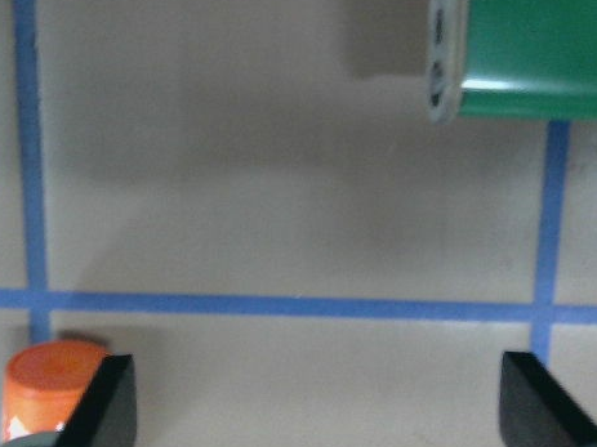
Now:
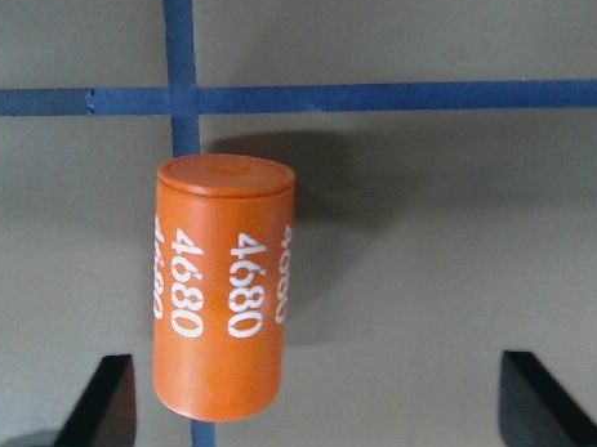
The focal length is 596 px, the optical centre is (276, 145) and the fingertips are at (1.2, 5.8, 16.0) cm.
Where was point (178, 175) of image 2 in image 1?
[19, 373]
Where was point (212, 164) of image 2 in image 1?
[51, 356]
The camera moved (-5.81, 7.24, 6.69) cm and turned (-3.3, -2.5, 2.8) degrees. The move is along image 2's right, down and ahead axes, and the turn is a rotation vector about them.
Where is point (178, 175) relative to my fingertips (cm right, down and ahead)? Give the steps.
In image 1: (19, 373)
Lens distortion: small
Without the rotation = (19, 373) rotated by (3.3, 2.5, -2.8) degrees = (64, 342)
Parallax in y = 342 - 175 = 167 px
Pixels from centre = 342 - 145 = 197 px
Depth = (focal length · move down - pixels from centre · move ahead) / parallax = (596 · 7.24 - 197 · 6.69) / 167 = (4315.04 - 1317.93) / 167 = 2997.11 / 167 = 17.9 cm
Right of the camera = (x - centre x) · depth / focal length = (178 - 276) · 17.9 / 596 = -2.9 cm
Down from the camera = (y - centre y) · depth / focal length = (175 - 145) · 17.9 / 596 = 0.9 cm
From the fingertips = (right, down, depth) - fingertips = (-2.9, 0.9, 17.9) - (1.2, 5.8, 16.0) = (-4.1, -4.9, 1.9) cm
Between the fingers? no
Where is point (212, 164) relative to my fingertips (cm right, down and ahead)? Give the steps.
In image 1: (51, 356)
Lens distortion: small
Without the rotation = (51, 356) rotated by (3.3, 2.5, -2.8) degrees = (93, 325)
Parallax in y = 325 - 164 = 161 px
Pixels from centre = 325 - 145 = 180 px
Depth = (focal length · move down - pixels from centre · move ahead) / parallax = (596 · 7.24 - 180 · 6.69) / 161 = (4315.04 - 1204.2) / 161 = 3110.84 / 161 = 19.3 cm
Right of the camera = (x - centre x) · depth / focal length = (212 - 276) · 19.3 / 596 = -2.1 cm
Down from the camera = (y - centre y) · depth / focal length = (164 - 145) · 19.3 / 596 = 0.6 cm
From the fingertips = (right, down, depth) - fingertips = (-2.1, 0.6, 19.3) - (1.2, 5.8, 16.0) = (-3.3, -5.2, 3.3) cm
Between the fingers? no
